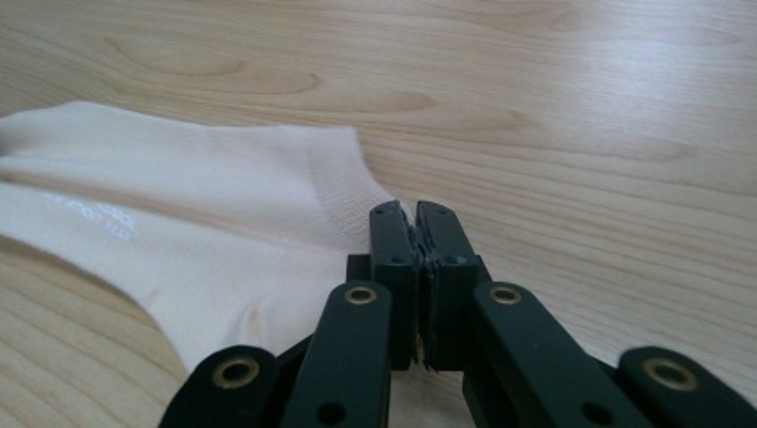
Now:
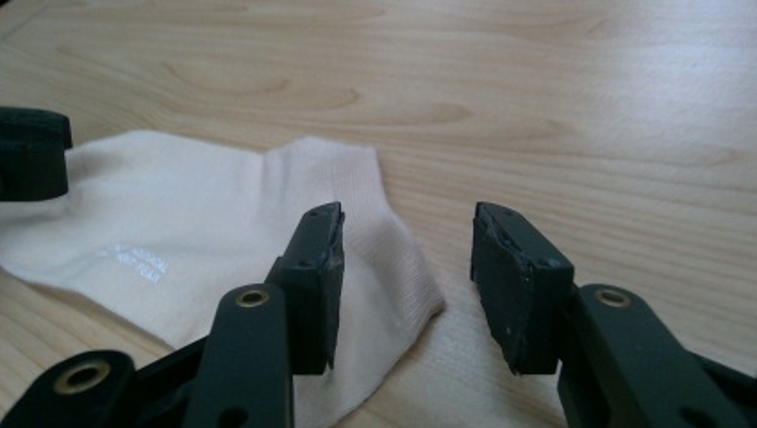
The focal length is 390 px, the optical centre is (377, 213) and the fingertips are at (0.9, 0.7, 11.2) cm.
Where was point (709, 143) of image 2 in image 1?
[663, 138]
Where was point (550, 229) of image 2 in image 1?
[511, 222]
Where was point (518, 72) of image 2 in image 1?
[483, 61]
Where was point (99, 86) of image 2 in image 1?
[31, 61]
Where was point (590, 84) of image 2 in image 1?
[552, 76]
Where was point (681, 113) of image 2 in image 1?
[637, 108]
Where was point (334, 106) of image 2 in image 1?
[294, 91]
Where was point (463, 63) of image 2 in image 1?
[427, 50]
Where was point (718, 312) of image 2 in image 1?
[667, 304]
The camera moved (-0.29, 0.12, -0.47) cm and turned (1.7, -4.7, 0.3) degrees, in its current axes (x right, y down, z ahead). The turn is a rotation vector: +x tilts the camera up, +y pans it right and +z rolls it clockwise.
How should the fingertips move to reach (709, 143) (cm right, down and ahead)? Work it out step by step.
Match in image 1: (663, 138)
Lens distortion: small
With the camera's turn undone = (663, 138) rotated by (-1.7, 4.7, -0.3) degrees = (713, 144)
Parallax in x = 713 - 709 = 4 px, too small to triangulate
Depth ~ 12.0 cm
Right of the camera = (x - centre x) * depth / focal length = (709 - 377) * 12.0 / 390 = 10.2 cm
Down from the camera = (y - centre y) * depth / focal length = (143 - 213) * 12.0 / 390 = -2.2 cm
Offset = (right, down, depth) - fingertips = (10.2, -2.2, 12.0) - (0.9, 0.7, 11.2) = (9.3, -2.9, 0.8) cm
If I closed now, would that point be between the fingertips? no
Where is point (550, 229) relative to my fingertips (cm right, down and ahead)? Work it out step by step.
Match in image 1: (511, 222)
Lens distortion: small
With the camera's turn undone = (511, 222) rotated by (-1.7, 4.7, -0.3) degrees = (548, 233)
Parallax in y = 233 - 229 = 4 px, too small to triangulate
Depth ~ 11.7 cm
Right of the camera = (x - centre x) * depth / focal length = (550 - 377) * 11.7 / 390 = 5.2 cm
Down from the camera = (y - centre y) * depth / focal length = (229 - 213) * 11.7 / 390 = 0.5 cm
Offset = (right, down, depth) - fingertips = (5.2, 0.5, 11.7) - (0.9, 0.7, 11.2) = (4.3, -0.2, 0.5) cm
If I closed now, would that point be between the fingertips? maybe
